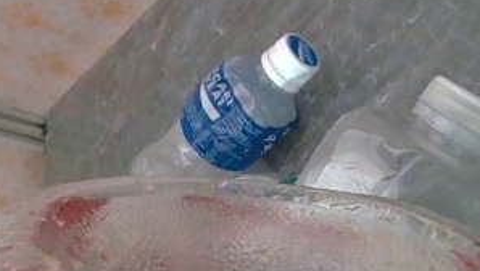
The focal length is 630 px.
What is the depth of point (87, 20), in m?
0.69
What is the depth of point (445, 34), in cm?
33.7
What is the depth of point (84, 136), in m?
0.71
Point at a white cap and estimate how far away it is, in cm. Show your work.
Pixel: (471, 121)
Edge pixels: (453, 139), (479, 98)
Span in pixels = √((479 - 453)² + (139 - 98)²) = 49 px
Real span ≈ 1.9 cm
Depth = focal length × real span / span in pixels = 630 × 1.9 / 49 = 24.4 cm
